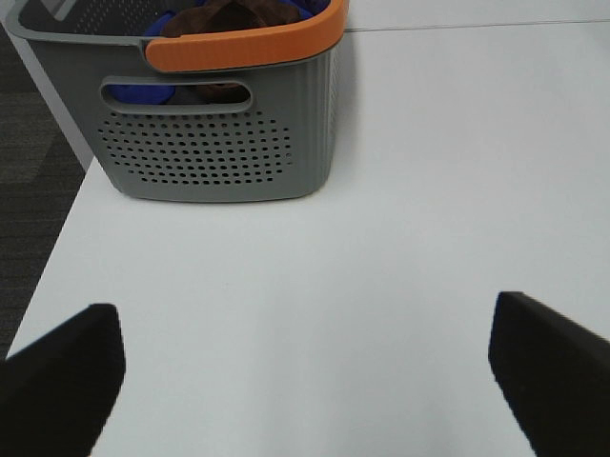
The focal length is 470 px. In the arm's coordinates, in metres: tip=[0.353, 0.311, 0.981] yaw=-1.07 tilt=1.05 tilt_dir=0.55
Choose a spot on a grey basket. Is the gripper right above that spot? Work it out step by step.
Grey basket: pixel (263, 148)
Where the gripper would land: below the image
Offset right in the image: about -0.045 m
Offset up in the image: about 0.259 m
Image right, in the arm's axes = (cos(yaw), sin(yaw)) = (cos(-1.07), sin(-1.07)) = (0.480, -0.877)
Image up, in the arm's axes = (-sin(yaw), cos(yaw)) = (0.877, 0.480)
Move = offset right * image right + offset up * image up = -0.045 * (0.480, -0.877) + 0.259 * (0.877, 0.480) = (0.206, 0.164) m
Target = tip + move = (0.353, 0.311) + (0.206, 0.164) = (0.559, 0.475) m
Length of the move = sqrt(0.206^2 + 0.164^2) = 0.263 m
Lined up (within 0.02 m)? 0.263 >= 0.02, so no
